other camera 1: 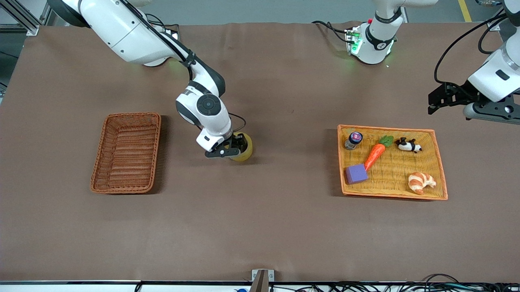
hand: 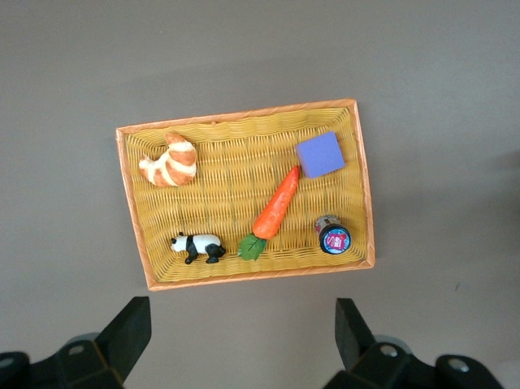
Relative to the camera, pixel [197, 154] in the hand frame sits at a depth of 0.574 meters.
